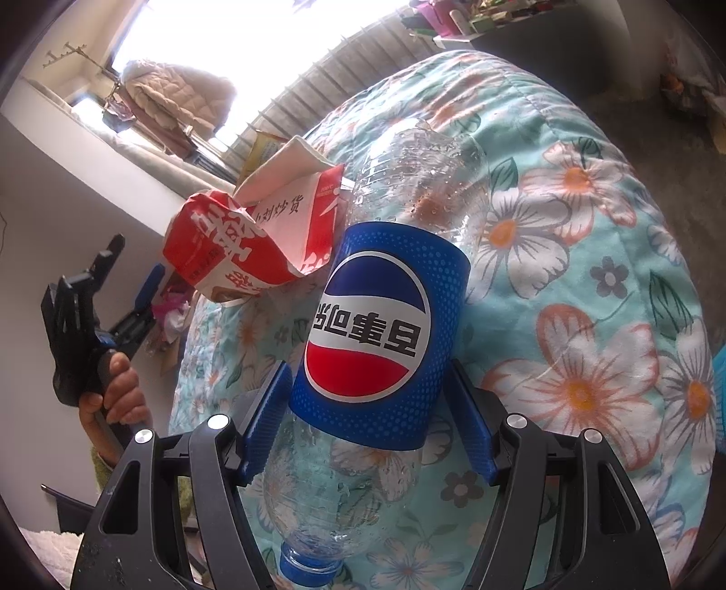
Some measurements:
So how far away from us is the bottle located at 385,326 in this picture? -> Close to 3.7 inches.
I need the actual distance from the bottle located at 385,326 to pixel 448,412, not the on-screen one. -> Somewhere around 2.0 inches.
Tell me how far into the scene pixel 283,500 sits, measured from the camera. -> The camera is 5.7 inches from pixel 283,500.
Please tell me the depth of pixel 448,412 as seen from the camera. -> The depth is 4.4 inches.
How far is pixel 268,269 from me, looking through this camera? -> Maybe 7.7 inches.
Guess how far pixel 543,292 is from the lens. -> Roughly 4.0 inches from the viewpoint.
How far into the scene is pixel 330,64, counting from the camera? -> Close to 60.7 inches.
